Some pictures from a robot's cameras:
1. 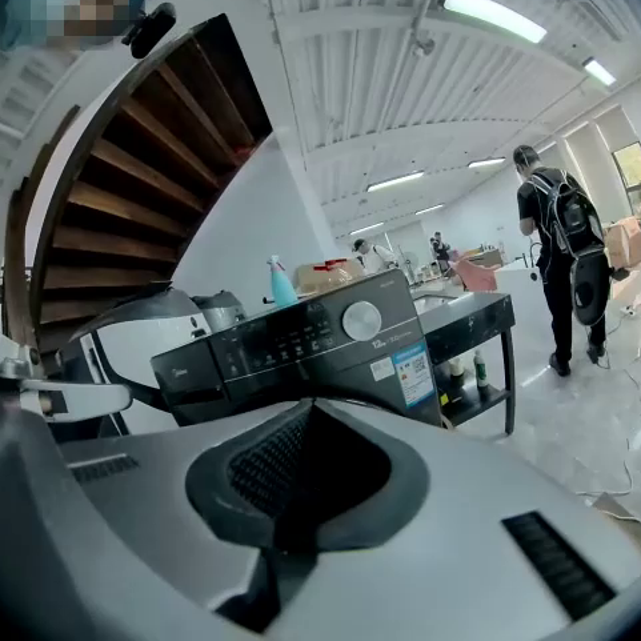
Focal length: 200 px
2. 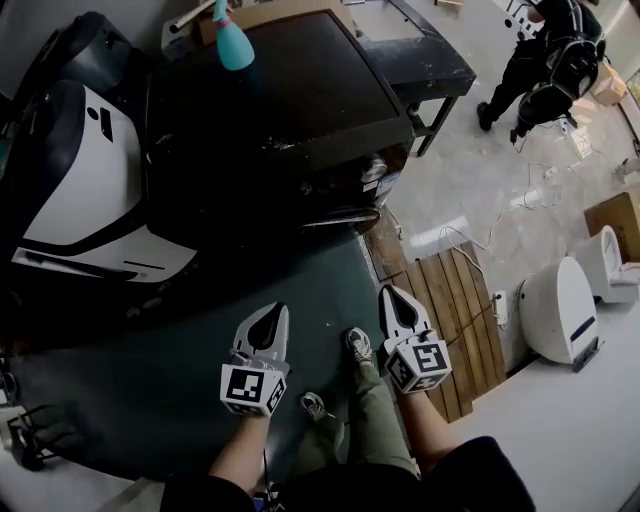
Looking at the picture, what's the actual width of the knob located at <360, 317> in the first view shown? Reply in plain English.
That'd be about 6.5 cm.
